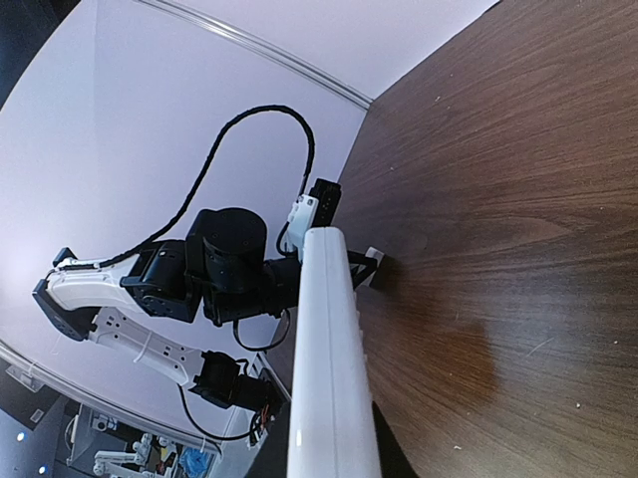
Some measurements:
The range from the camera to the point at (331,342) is 7.5 cm.
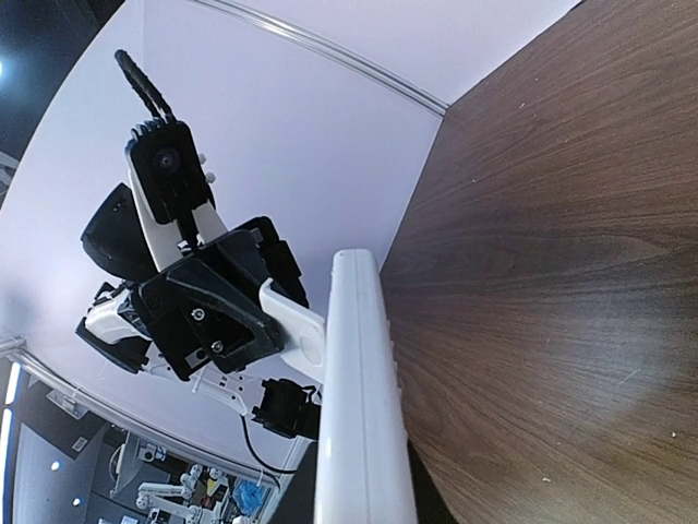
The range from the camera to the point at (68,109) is 67.4 cm.
